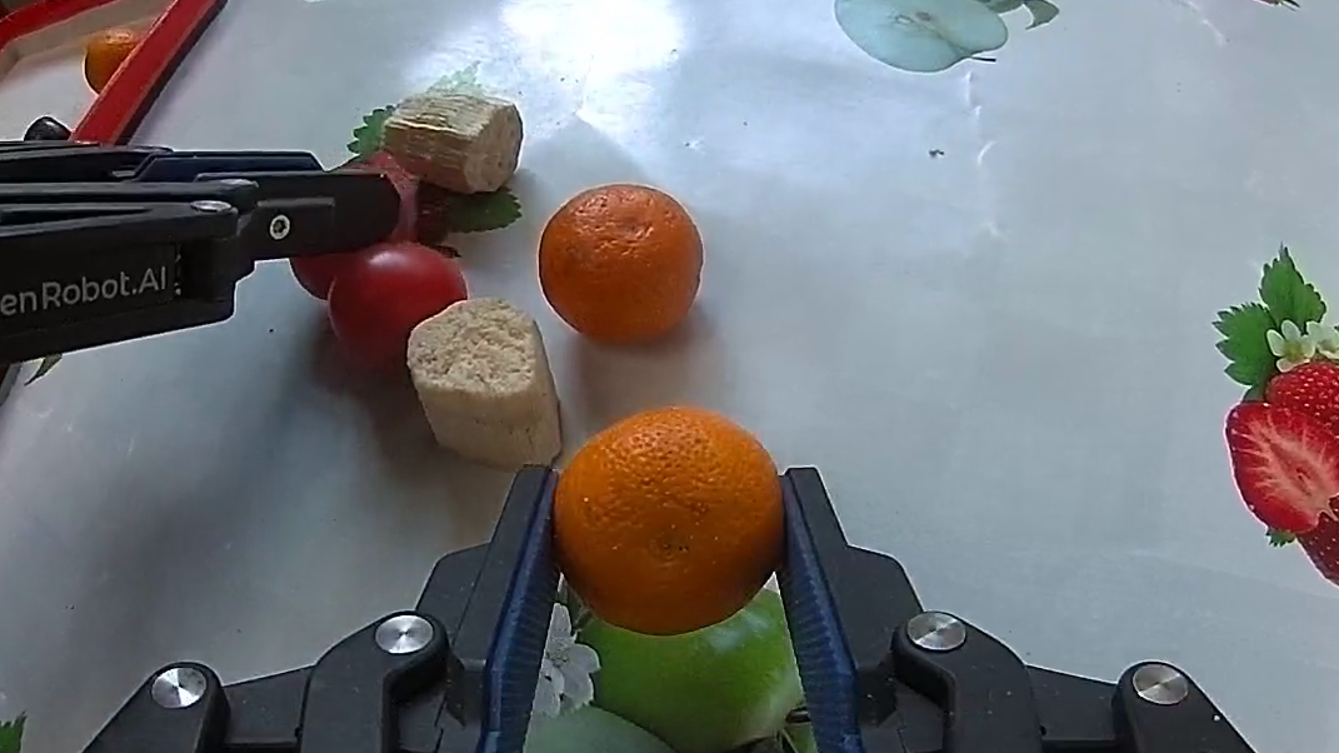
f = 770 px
If the photo were cut along a vertical line running between the large orange near (666, 509) and the tomato near (389, 289), which piece would hold the large orange near (666, 509), the left or right one? right
If the picture were rotated 90 degrees to the right, would the tomato near (389, 289) sit above or below the large orange near (666, 509)? above
Suppose the gripper picks items starting from the bottom of the frame and working up. Which of the tomato near (389, 289) or the large orange near (666, 509) does it pick second? the tomato
